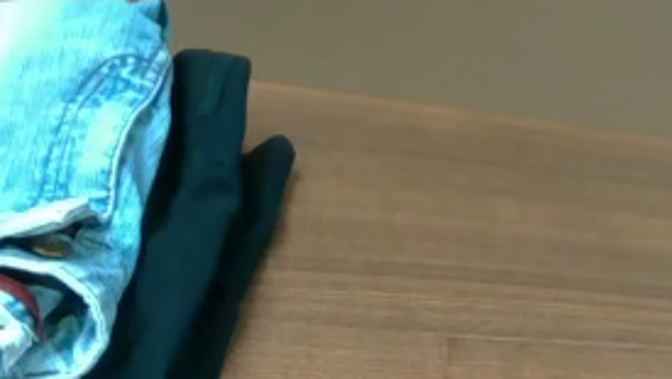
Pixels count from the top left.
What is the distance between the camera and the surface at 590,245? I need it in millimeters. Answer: 477 millimeters
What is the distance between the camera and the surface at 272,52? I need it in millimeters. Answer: 610 millimeters
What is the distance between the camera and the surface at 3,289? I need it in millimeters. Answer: 288 millimeters
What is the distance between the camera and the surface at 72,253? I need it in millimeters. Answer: 309 millimeters
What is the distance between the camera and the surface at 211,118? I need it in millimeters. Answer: 430 millimeters
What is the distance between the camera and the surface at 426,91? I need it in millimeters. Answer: 624 millimeters
